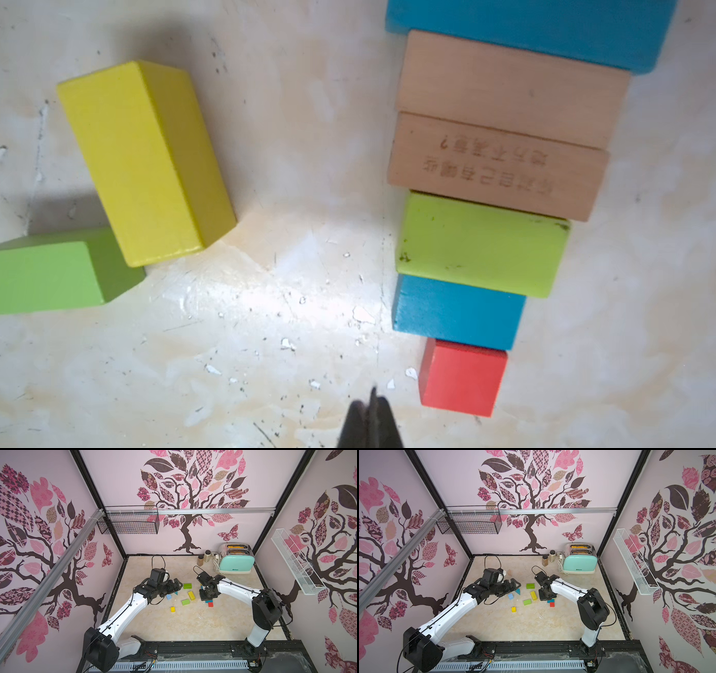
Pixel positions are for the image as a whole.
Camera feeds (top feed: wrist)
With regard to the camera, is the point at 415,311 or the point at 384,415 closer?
the point at 384,415

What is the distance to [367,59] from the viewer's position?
0.130 metres

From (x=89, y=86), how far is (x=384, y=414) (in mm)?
126

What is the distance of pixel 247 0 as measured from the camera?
5.05 inches

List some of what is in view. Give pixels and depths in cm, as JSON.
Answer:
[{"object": "red cube", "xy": [462, 377], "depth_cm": 14.3}]

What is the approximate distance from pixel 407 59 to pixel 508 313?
98mm

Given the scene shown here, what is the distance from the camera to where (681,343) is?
5.85 inches

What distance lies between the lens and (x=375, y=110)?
134 millimetres

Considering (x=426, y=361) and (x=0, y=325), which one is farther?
(x=0, y=325)

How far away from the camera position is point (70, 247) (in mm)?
131

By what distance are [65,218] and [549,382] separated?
228 mm

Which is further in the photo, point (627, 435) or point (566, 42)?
point (627, 435)

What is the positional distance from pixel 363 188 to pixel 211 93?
0.225 feet

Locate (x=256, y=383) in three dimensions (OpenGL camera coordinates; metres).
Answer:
(-0.049, -0.072, -0.170)

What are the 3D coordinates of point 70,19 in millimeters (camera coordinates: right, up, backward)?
(-109, 72, -135)

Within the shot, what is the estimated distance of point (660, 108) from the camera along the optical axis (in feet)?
0.415

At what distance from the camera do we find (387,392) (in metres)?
0.166

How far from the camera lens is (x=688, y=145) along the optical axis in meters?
0.129
